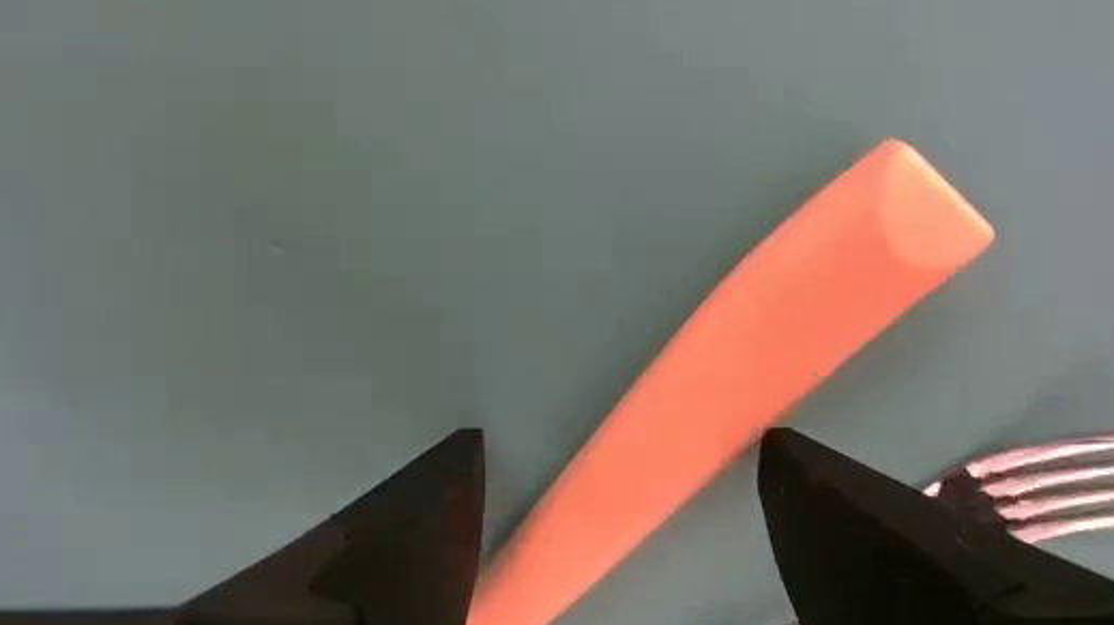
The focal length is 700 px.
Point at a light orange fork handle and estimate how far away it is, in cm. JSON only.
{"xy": [717, 430], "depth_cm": 10.8}
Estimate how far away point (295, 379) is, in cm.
10.9
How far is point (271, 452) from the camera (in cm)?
11.5
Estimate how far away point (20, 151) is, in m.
0.094
